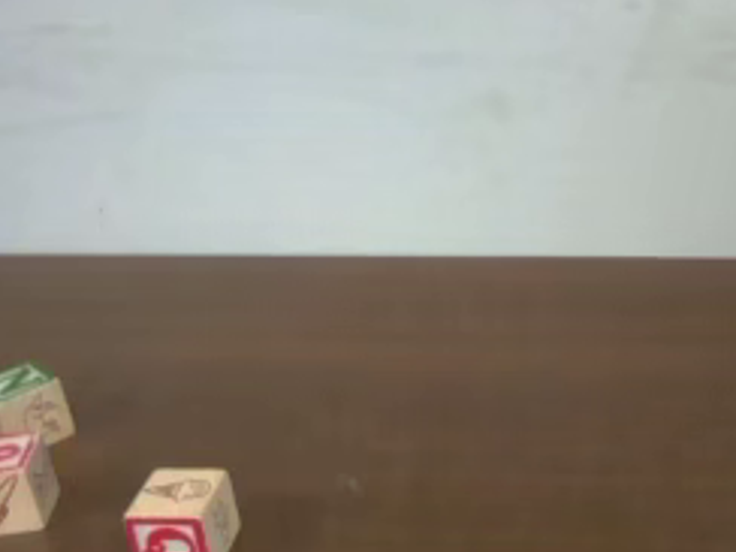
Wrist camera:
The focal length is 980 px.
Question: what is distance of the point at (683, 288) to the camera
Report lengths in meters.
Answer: 0.570 m

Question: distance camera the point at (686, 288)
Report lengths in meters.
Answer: 0.570 m

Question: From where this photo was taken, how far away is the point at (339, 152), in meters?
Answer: 0.638 m

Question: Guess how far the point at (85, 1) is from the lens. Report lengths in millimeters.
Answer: 639 mm

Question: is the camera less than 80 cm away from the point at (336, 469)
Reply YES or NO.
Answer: YES

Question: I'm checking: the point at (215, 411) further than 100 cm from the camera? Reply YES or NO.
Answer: NO

